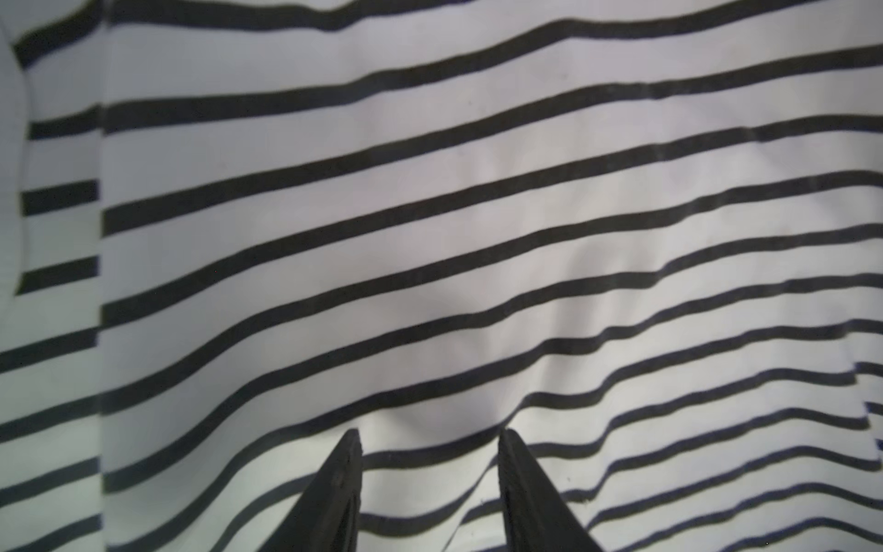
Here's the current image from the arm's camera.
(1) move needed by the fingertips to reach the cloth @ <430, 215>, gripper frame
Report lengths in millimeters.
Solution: left: 0 / up: 59 / forward: 33
